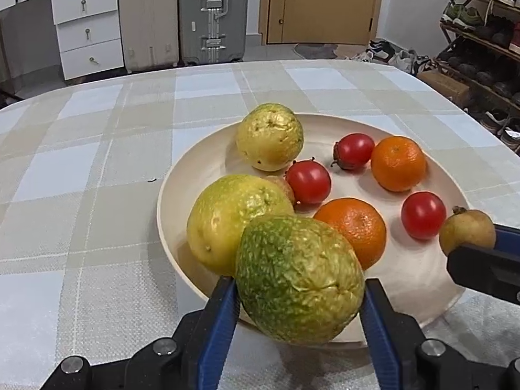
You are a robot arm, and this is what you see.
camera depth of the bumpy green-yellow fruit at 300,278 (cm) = 10.0
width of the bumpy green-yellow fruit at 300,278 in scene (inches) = 1.8
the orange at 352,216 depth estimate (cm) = 15.9
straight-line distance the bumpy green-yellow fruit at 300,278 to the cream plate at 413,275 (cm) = 10.7
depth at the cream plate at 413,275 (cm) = 18.0
